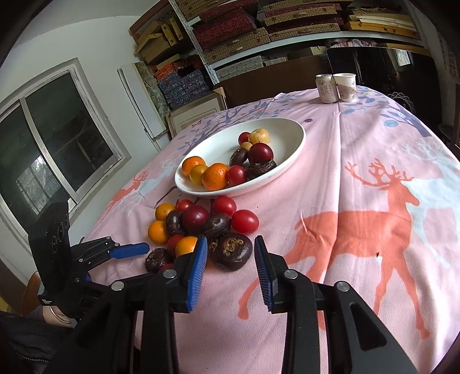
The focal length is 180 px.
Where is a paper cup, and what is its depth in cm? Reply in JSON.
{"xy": [345, 81], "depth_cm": 34.3}
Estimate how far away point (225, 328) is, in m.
0.119
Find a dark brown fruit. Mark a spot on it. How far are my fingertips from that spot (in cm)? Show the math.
Where the fingertips would meet: pixel (232, 245), depth ≈ 12.9 cm
Dark brown fruit: pixel (232, 252), depth ≈ 16.9 cm
Ahead = object depth - fingertip depth = 16.9 - 12.9 = 4.0 cm
Right of the fingertips ≈ 0.0 cm
Down from the fingertips ≈ 1.9 cm
Straight-line distance = sqrt(ahead^2 + right^2 + down^2) = sqrt(4.0^2 + 0.0^2 + 1.9^2) = 4.4 cm
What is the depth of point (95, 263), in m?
0.176
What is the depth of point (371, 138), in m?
0.228
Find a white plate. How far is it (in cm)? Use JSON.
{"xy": [286, 133], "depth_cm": 32.1}
